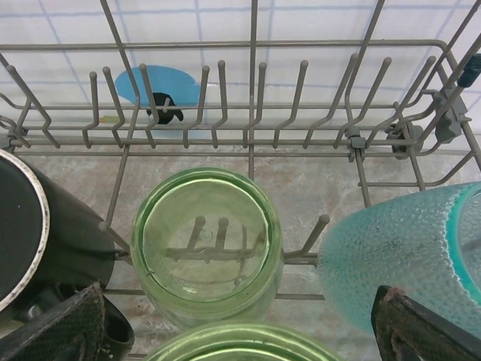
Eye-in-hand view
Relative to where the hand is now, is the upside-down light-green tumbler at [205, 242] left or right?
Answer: I'd say left.
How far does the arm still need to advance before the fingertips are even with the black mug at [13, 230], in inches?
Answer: The black mug at [13, 230] is 1.3 inches ahead.
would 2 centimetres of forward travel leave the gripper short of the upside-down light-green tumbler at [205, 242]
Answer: yes
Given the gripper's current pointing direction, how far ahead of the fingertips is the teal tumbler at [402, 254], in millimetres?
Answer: 32 millimetres along the approach axis.
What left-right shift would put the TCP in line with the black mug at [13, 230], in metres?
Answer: 0.091 metres to the left, roughly.
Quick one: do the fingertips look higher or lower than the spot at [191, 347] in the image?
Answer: In the image, the fingertips appear higher than the spot at [191, 347].
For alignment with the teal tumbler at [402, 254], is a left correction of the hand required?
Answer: no
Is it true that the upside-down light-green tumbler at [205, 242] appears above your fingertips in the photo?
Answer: Yes.
